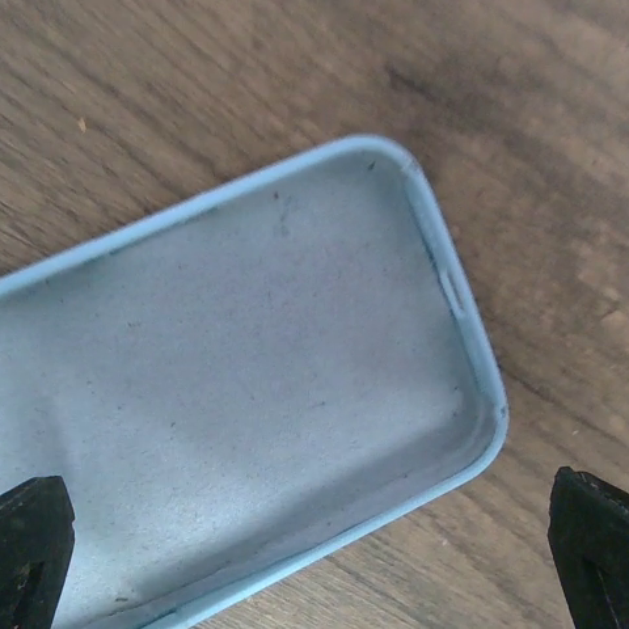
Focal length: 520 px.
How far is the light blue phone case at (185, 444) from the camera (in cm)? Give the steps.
Actual size ~ 8.3 cm
Edges: (102, 238), (247, 596)
Size in pixels = sqrt((247 - 102)**2 + (596 - 238)**2) = 386 px
Depth = focal length * actual size / size in pixels = 520 * 8.3 / 386 = 11.2 cm
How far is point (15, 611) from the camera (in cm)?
8.0
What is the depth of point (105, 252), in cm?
10.3
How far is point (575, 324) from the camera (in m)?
0.124
